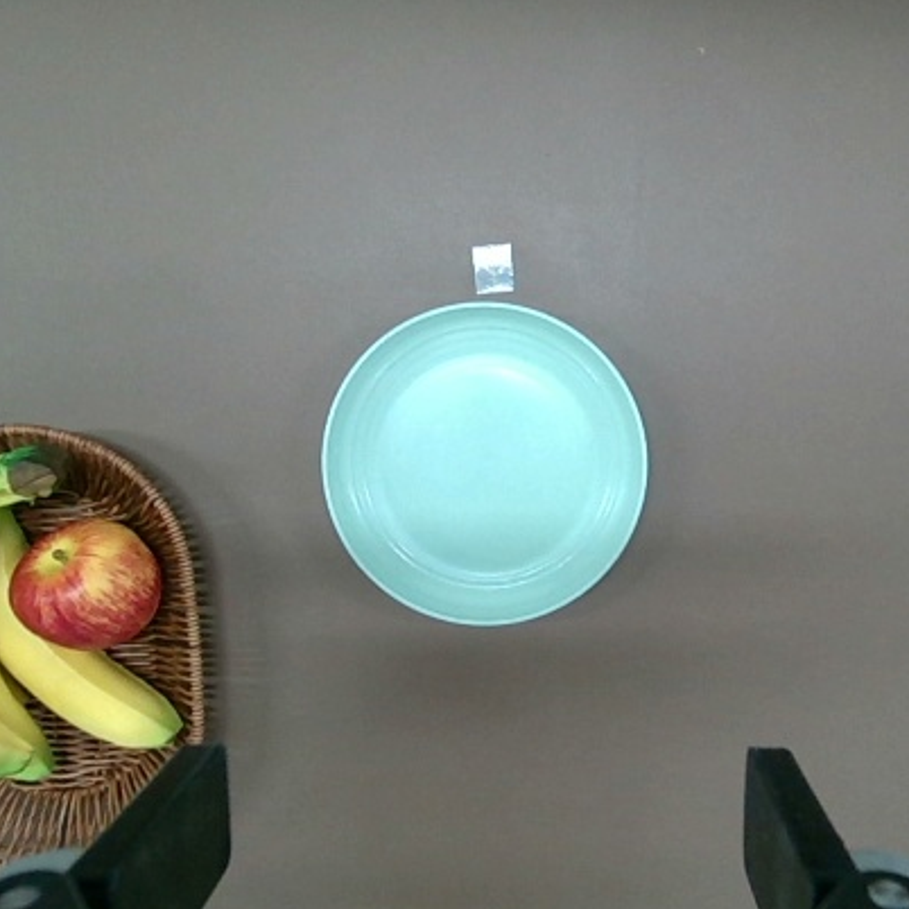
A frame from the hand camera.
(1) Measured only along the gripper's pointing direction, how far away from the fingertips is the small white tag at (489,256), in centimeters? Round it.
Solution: Something like 39 cm.
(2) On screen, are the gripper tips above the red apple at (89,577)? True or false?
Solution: False.
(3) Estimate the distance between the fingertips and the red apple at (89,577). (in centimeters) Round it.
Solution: 39 cm in a straight line.
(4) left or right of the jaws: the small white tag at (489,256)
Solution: Going by the photo, left.
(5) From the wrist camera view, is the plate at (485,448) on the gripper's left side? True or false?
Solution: true
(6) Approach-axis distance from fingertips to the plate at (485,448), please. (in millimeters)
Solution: I'd say 386 mm.
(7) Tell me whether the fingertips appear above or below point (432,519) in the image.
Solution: The fingertips appear below point (432,519) in the image.
